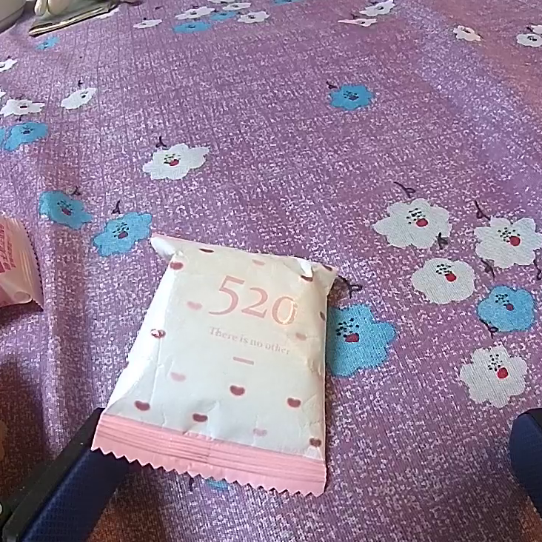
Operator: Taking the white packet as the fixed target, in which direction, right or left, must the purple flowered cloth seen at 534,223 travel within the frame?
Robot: left
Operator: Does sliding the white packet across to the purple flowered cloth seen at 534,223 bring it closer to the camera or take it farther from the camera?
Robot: farther
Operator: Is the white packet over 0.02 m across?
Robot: yes
